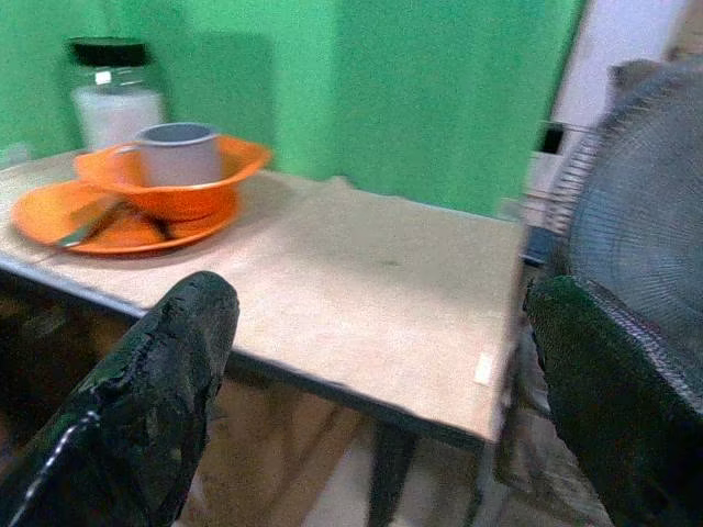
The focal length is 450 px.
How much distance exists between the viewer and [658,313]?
1.853ft

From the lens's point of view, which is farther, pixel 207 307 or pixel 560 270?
pixel 560 270

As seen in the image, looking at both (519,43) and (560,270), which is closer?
(519,43)

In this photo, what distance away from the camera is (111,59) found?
559mm

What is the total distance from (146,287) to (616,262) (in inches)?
21.97

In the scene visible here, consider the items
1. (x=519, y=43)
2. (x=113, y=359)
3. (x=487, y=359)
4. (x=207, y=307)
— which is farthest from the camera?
(x=519, y=43)

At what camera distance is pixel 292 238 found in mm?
465

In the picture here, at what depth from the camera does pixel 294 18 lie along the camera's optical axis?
53.3 centimetres

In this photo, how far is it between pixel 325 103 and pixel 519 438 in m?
0.548

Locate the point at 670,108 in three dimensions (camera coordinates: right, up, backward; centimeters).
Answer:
(37.7, 17.9, -52.2)

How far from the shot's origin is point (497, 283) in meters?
0.420

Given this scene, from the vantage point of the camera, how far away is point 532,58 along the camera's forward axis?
44.5cm

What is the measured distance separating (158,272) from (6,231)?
188 mm

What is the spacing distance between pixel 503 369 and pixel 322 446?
62.0cm

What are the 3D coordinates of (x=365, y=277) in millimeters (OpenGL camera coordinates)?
(13, -17, -413)

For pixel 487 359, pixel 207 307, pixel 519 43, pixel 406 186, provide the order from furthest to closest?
pixel 406 186
pixel 519 43
pixel 487 359
pixel 207 307

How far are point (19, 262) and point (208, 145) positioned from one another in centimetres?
20.2

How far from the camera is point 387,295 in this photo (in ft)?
1.278

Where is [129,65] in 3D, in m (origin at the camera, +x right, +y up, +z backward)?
(-0.288, 0.251, -0.572)

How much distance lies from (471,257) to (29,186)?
1.747ft

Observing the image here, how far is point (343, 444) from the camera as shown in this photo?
3.200ft

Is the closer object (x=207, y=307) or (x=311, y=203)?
(x=207, y=307)

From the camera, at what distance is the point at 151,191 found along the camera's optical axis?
0.401 m
